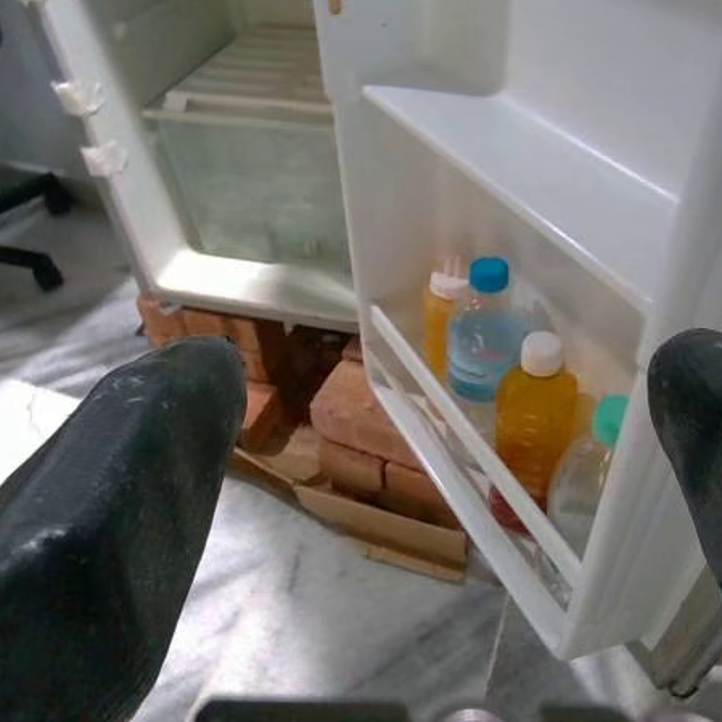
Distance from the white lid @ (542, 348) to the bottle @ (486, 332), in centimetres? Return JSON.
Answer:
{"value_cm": 7.0}
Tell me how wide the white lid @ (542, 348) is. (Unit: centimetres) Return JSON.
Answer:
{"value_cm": 2.8}
